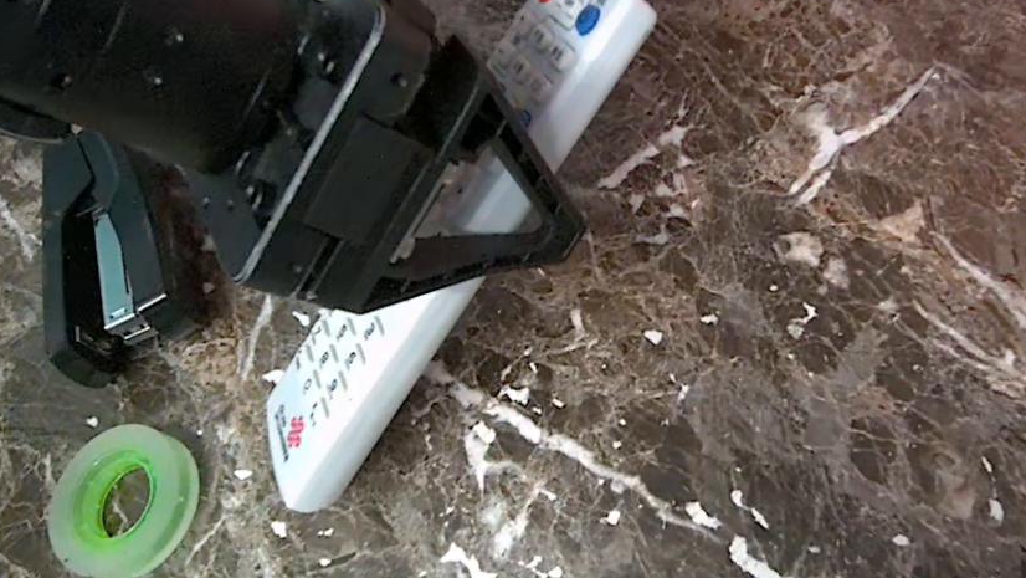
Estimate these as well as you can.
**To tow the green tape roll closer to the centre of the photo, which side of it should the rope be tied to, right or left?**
Right.

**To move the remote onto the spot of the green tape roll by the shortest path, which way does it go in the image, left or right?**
Left.

